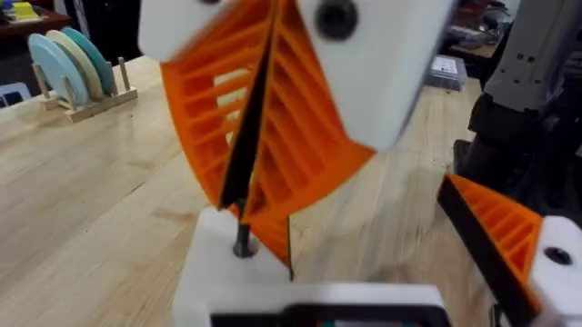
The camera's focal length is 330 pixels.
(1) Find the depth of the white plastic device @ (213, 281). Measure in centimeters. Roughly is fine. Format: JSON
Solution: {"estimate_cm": 10}
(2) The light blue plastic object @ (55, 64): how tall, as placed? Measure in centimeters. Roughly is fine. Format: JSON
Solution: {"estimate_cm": 11}
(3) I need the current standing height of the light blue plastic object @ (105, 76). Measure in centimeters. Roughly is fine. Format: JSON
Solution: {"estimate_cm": 12}
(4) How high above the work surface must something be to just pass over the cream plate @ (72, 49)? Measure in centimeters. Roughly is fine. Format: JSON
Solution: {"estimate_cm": 12}
